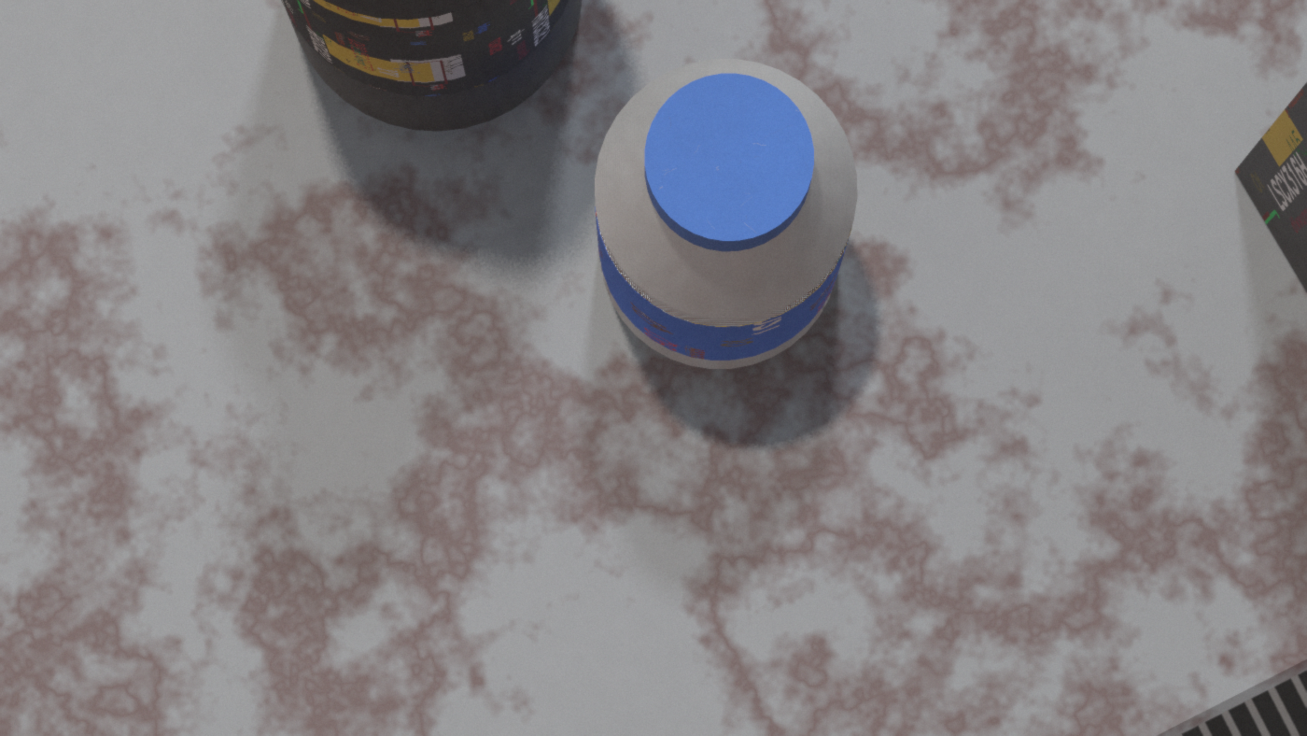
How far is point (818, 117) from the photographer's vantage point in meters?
0.801

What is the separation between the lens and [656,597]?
876 millimetres

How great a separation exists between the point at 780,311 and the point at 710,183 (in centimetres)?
4.7

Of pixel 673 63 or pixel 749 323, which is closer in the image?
pixel 749 323

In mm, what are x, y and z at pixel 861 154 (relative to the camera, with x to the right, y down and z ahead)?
(42, -43, 887)

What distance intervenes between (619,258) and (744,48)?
0.100 meters

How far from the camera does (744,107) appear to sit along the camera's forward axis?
0.773 m

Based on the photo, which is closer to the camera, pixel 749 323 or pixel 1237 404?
pixel 749 323

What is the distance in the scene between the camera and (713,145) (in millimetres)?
772

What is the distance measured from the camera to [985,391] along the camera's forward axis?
2.890 ft

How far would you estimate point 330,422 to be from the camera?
34.65 inches

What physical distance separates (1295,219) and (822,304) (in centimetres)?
9.4

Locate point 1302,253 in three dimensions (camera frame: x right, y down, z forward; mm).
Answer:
(129, -23, 867)

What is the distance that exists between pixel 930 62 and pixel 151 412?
0.173m

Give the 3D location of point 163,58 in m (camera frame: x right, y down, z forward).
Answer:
(-0.099, -0.063, 0.889)

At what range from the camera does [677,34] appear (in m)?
0.890

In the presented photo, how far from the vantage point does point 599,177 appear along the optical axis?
80.5 cm

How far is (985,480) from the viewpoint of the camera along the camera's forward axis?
2.883 feet

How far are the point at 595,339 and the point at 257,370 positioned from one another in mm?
68

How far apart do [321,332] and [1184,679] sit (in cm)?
18.6
